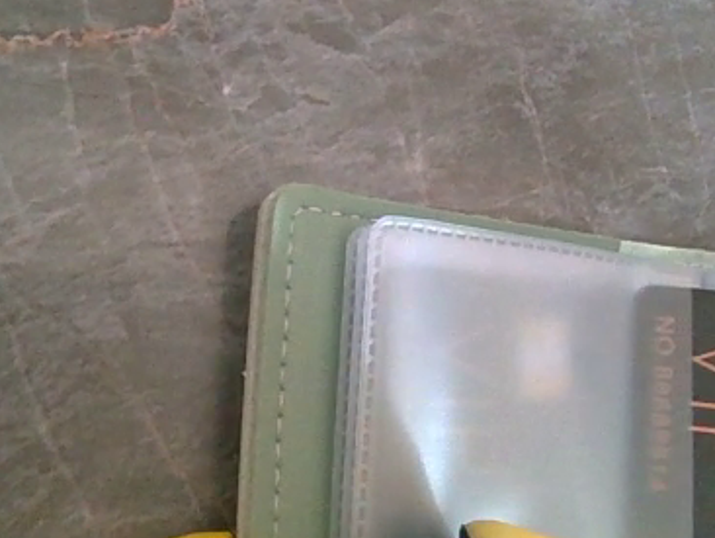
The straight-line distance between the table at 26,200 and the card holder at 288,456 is 4.2cm.
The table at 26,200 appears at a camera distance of 8.7cm.
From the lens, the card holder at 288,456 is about 9.1cm away.
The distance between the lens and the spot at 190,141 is 9.6cm.
